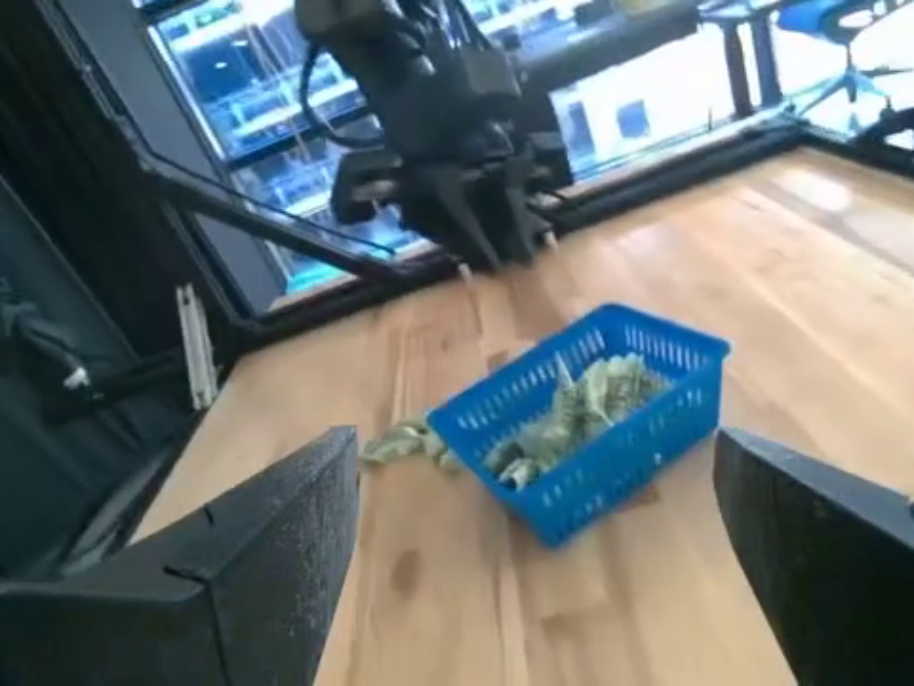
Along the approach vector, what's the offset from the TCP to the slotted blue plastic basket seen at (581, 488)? 7.3 inches
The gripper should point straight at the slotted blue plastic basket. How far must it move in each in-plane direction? right by 1.5 inches, then down by 5.1 inches
